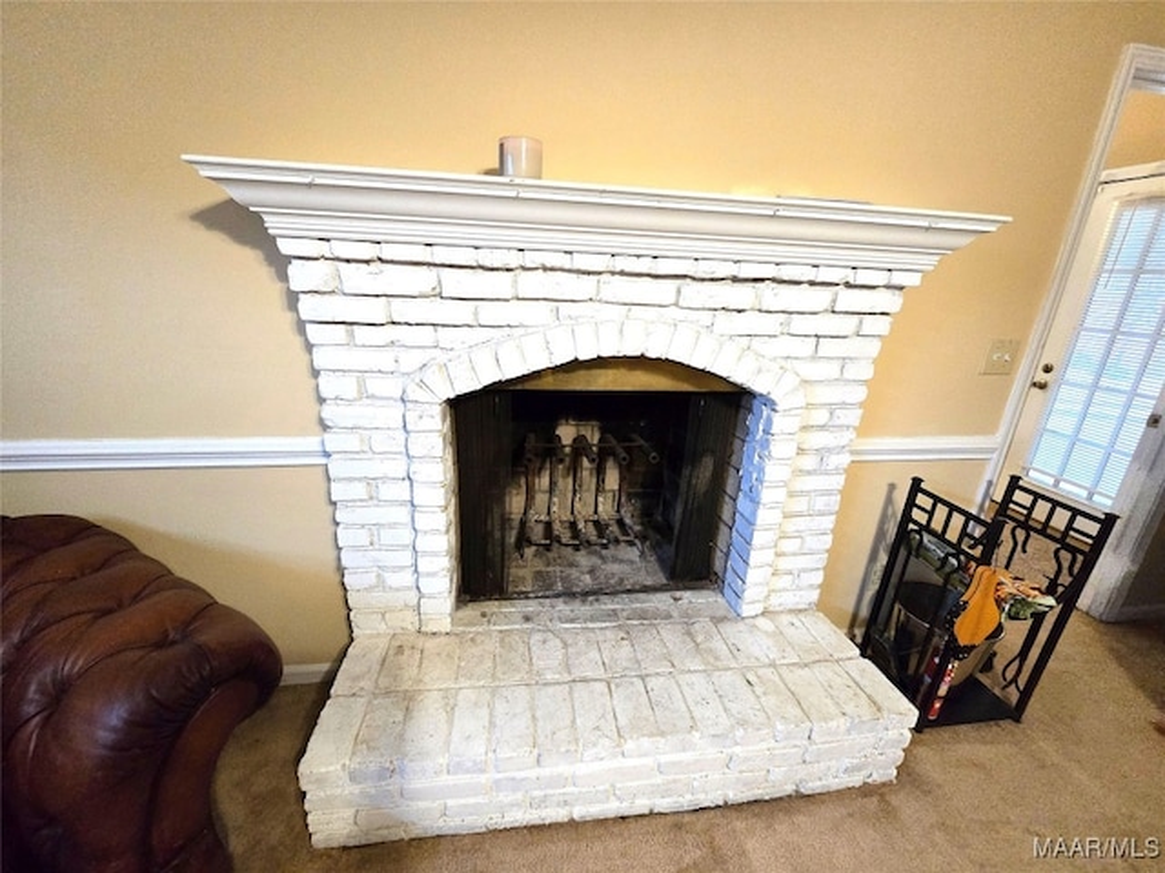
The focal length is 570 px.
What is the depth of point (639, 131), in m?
1.221
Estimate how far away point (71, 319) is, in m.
1.181
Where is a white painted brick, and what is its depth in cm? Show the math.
Position in the image: (343, 308)
Edge pixels: (297, 306), (386, 311)
Apparent size = √((386 − 297)² + (311 − 306)²) = 89 px
True size ≈ 18.2 cm
Depth = focal length × true size / apparent size = 570 × 18.2 / 89 = 116.6 cm
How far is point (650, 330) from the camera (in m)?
1.234
